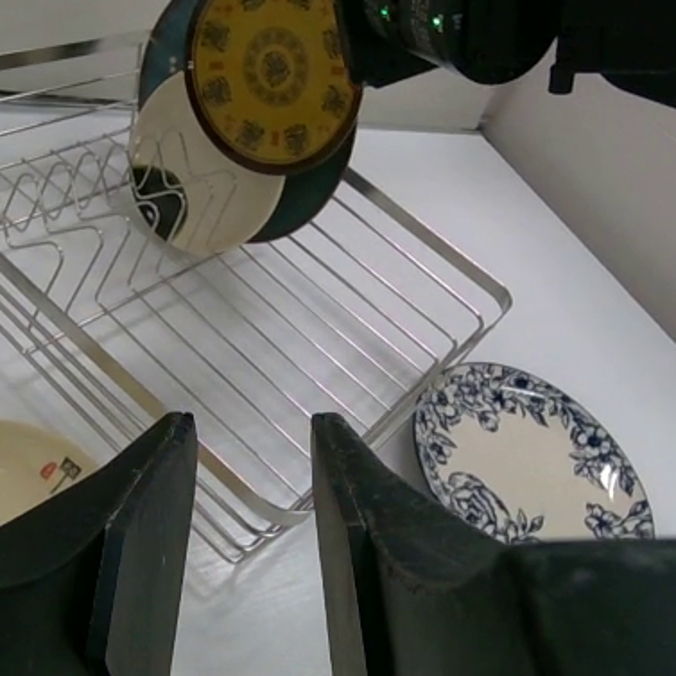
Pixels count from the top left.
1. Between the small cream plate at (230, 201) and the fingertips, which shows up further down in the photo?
In the photo, the fingertips appear further down.
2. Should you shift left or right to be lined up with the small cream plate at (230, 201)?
Left, no doubt.
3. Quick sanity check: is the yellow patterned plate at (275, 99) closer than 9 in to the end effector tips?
nope
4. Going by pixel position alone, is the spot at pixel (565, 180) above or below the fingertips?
In the shot, the spot at pixel (565, 180) is above the fingertips.
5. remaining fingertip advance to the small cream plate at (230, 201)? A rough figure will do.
I'd say 37 cm.
